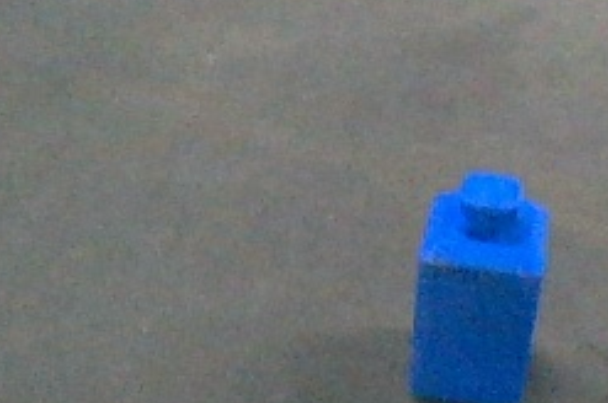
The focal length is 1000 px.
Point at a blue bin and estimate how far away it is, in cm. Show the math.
Position in the image: (486, 239)
Endpoints: (420, 280), (537, 298)
Apparent span = sqrt((537 - 420)^2 + (298 - 280)^2) = 118 px
Actual span ≈ 4.3 cm
Distance from the camera = focal length * actual span / apparent span = 1000 * 4.3 / 118 = 36.4 cm
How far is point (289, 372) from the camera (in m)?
0.413
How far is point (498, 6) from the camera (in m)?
0.768
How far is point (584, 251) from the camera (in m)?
0.497
